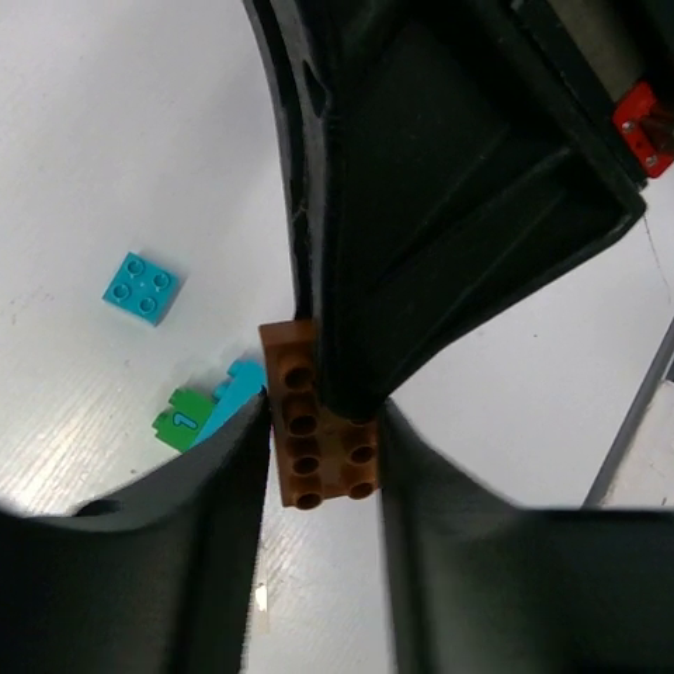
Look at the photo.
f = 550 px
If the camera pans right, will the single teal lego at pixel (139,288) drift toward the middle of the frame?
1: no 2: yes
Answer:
1
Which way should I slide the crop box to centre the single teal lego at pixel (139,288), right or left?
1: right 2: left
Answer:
2
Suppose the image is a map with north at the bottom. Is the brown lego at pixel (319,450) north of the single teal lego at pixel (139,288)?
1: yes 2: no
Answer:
1
